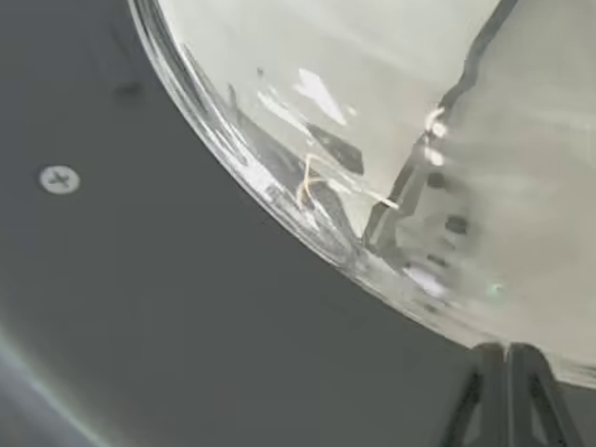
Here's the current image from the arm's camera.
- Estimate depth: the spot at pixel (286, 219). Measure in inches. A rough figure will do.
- 6 in
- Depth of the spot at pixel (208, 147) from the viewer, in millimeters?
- 154 mm
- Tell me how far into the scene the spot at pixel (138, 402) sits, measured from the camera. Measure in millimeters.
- 126 mm
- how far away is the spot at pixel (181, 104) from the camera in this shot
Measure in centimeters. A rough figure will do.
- 16 cm
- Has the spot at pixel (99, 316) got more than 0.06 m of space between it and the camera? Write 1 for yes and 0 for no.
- 1
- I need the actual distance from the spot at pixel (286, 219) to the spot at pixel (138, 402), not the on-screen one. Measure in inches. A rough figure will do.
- 2 in
